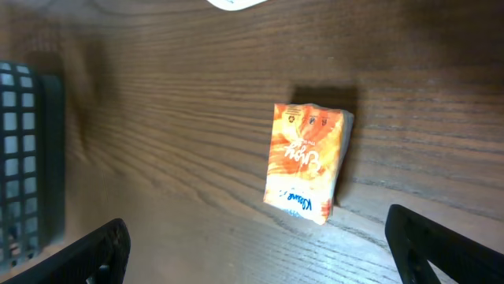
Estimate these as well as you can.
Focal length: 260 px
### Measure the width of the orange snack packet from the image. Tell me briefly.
Around 1.9 inches across.

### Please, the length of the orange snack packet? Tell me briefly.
That's around 2.9 inches.

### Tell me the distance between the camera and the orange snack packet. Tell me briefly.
It's roughly 6.4 inches from the lens.

